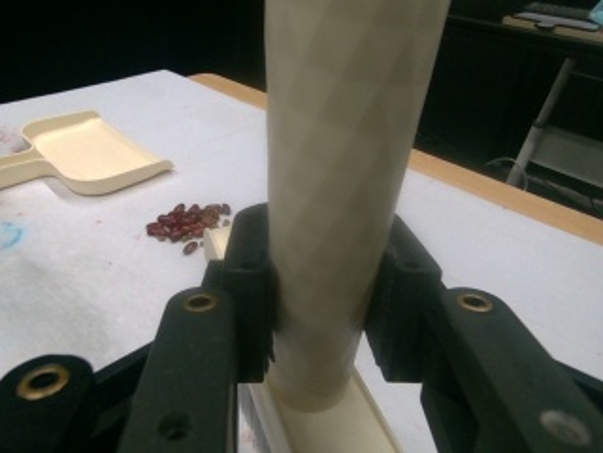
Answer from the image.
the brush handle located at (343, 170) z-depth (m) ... 0.065
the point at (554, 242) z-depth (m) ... 0.402
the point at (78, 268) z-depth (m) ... 0.308
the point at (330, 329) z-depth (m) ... 0.087
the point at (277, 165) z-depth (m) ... 0.070
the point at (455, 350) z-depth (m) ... 0.065
